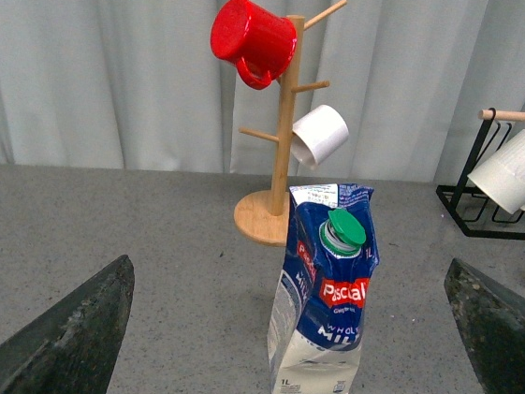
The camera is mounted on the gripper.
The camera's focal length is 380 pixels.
- Someone named the side of the cup that the red mug is on and got it right. Which side did they name, right or left?
= left
- Which object has less sideways clearance from the picture's right border, the red mug or the cup?
= the cup
- Scanning the photo from top to bottom, do you reach the cup after the red mug?
= yes
- If this image were a map with north pointing down, which of the cup or the red mug would lie further north?
= the cup
